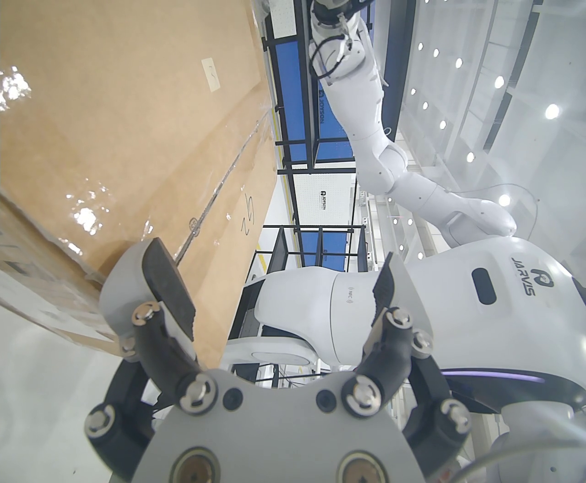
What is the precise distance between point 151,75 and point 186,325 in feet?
0.401

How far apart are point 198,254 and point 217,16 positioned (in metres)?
0.187

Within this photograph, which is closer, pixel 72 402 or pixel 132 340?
pixel 132 340

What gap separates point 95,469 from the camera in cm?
22.7

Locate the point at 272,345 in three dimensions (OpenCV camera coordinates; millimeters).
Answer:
(-18, 238, 519)

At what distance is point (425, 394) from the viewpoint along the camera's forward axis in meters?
0.069

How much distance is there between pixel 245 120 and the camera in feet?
0.728

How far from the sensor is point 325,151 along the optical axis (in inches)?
116.86

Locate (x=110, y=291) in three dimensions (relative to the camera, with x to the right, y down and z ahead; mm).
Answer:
(-60, 16, 75)

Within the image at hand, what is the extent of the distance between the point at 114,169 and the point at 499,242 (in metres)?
0.545

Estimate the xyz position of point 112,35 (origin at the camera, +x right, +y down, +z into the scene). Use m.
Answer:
(-0.070, -0.087, 0.081)

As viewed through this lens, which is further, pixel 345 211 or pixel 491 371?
pixel 345 211

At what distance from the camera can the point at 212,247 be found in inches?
6.66

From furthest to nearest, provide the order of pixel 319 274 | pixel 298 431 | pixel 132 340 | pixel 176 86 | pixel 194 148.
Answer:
pixel 319 274 → pixel 194 148 → pixel 176 86 → pixel 132 340 → pixel 298 431

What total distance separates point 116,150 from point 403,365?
0.135 m

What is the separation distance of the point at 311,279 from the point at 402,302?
439 millimetres

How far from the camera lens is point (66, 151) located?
0.071 metres

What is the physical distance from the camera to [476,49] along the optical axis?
3.260m

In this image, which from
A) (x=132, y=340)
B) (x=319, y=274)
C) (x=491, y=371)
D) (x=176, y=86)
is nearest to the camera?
(x=132, y=340)

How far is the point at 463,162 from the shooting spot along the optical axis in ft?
13.498

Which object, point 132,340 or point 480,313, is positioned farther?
point 480,313

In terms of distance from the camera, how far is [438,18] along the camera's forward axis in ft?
12.379

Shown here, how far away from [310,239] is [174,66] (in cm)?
386.7
